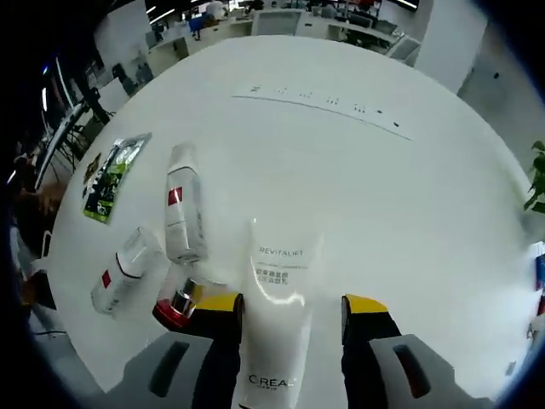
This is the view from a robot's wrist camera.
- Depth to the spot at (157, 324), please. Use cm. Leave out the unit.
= 11.5
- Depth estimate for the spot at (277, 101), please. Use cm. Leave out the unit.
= 22.7
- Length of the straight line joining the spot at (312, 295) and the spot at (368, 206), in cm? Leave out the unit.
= 9.6
